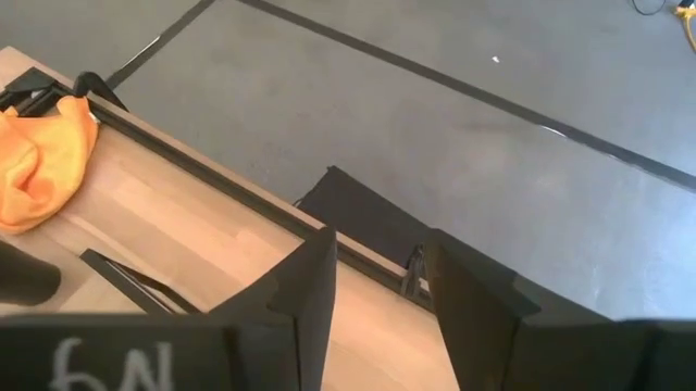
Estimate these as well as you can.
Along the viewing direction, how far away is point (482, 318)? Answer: around 7.1cm
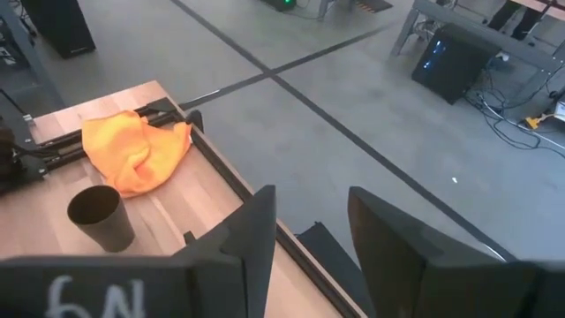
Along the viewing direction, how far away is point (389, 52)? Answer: around 295.3cm
